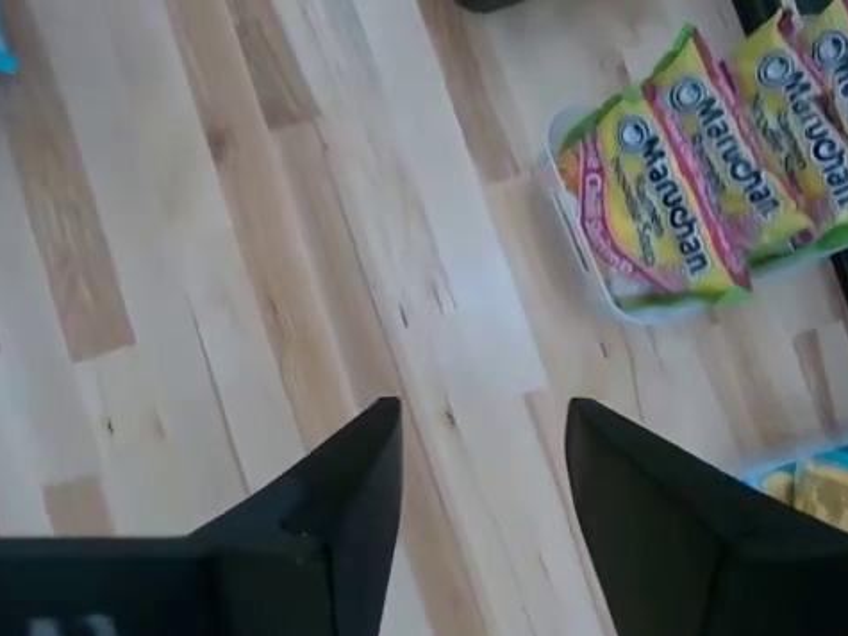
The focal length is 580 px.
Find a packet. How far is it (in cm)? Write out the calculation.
Position in the image: (688, 90)
Opposite edges: (667, 56), (782, 245)
Apparent span = √((782 - 667)² + (245 - 56)²) = 221 px
Real span ≈ 12.8 cm
Depth = focal length · real span / apparent span = 580 · 12.8 / 221 = 33.6 cm
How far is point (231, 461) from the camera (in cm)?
39.1
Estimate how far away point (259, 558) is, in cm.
4.1
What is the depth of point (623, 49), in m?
0.424
